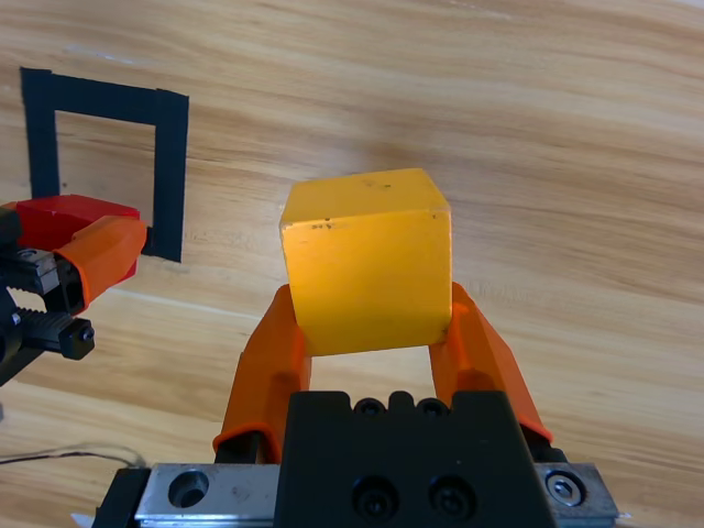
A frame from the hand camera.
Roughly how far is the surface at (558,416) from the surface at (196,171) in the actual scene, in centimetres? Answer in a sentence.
The surface at (196,171) lies at a distance from the surface at (558,416) of about 28.5 cm.
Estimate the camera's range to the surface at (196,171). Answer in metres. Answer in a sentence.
The surface at (196,171) appears at a camera distance of 0.260 m.
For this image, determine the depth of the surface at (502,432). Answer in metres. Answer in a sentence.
The z-distance from the camera to the surface at (502,432) is 0.074 m.
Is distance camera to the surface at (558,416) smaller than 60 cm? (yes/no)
Yes.
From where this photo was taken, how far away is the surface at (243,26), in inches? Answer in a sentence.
The surface at (243,26) sits 9.1 in from the camera.
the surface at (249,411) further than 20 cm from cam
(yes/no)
No.
